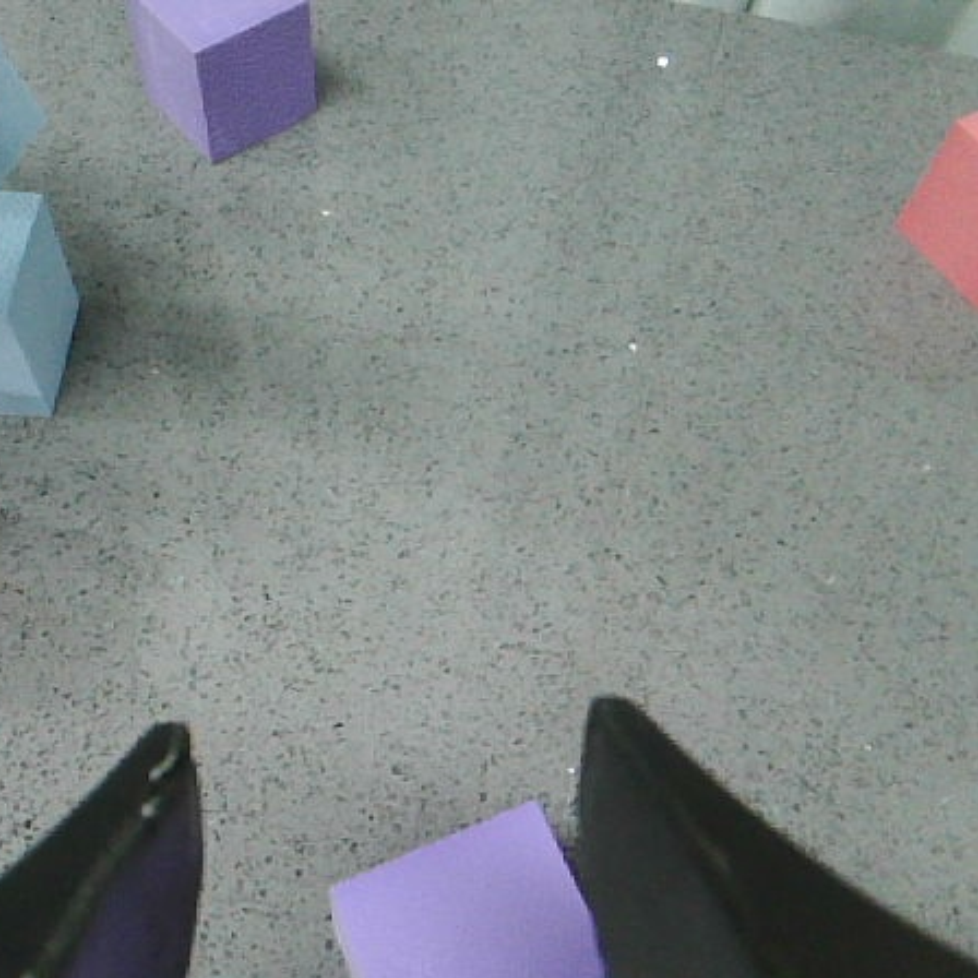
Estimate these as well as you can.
how far forward along the tool axis is the purple cube near (223, 64) relative to the finger tips
Give it in centimeters. A rough figure will do.

40 centimeters ahead.

What left-right shift would put the TCP in line with the purple cube near (223, 64) in centimeters? A rough figure will do.

Looks like 7 centimeters to the left.

To point directly at the purple cube near (223, 64), which way does the arm need to shift in the wrist camera view, upward or downward?

Up from the camera's view.

